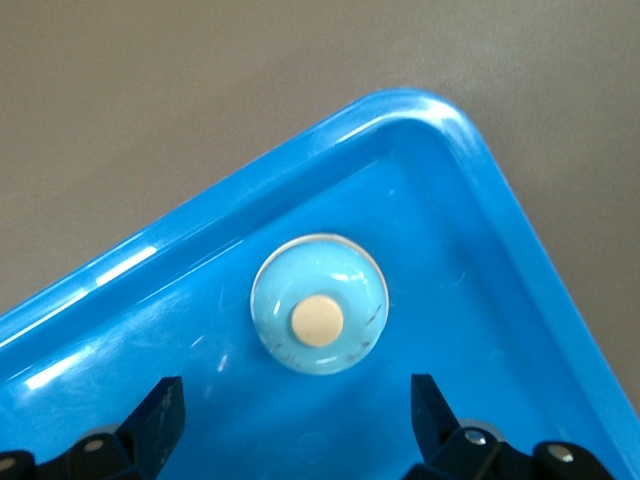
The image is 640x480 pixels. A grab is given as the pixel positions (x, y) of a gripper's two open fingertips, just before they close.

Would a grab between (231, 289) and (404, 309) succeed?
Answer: Yes

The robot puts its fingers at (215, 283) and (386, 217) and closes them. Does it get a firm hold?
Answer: No

